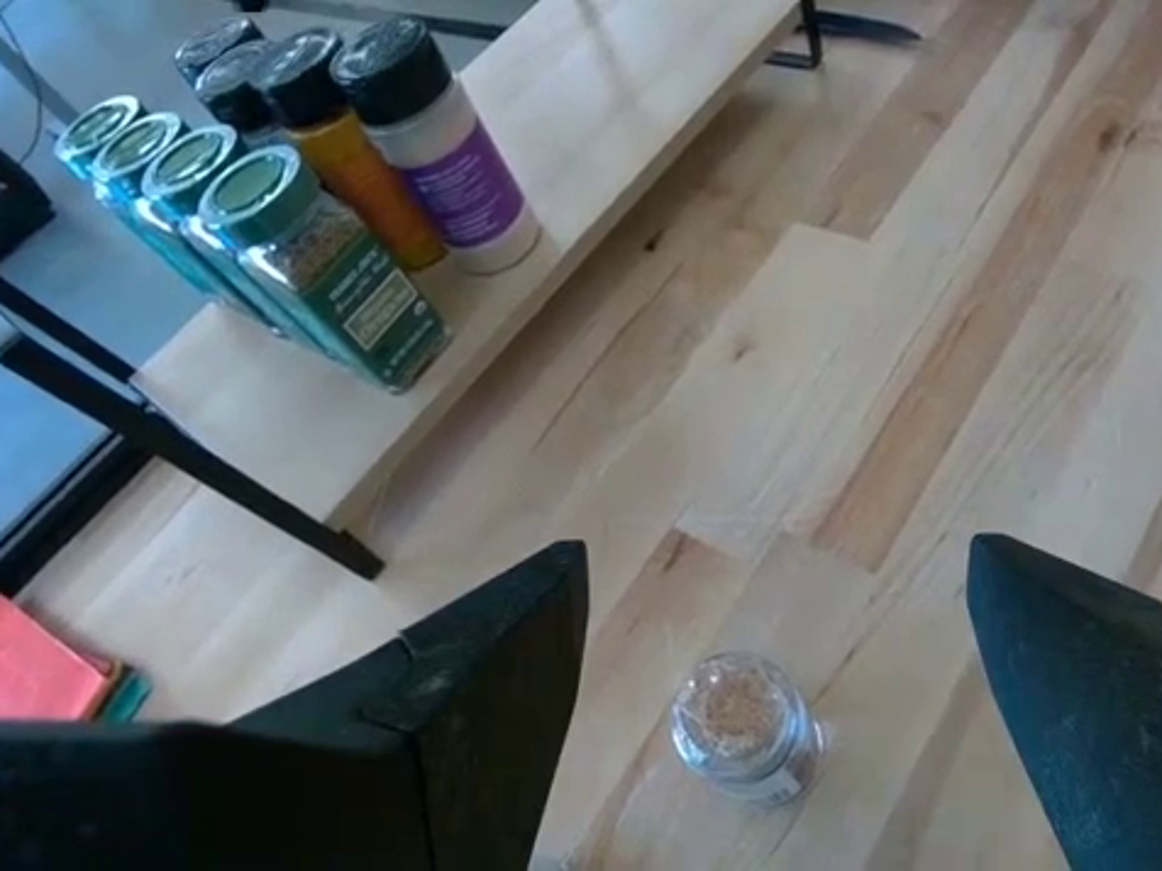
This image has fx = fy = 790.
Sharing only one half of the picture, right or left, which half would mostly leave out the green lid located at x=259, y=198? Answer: Right.
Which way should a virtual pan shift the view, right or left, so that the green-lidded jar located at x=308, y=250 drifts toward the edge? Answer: Right.
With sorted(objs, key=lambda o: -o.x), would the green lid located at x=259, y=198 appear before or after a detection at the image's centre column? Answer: After.
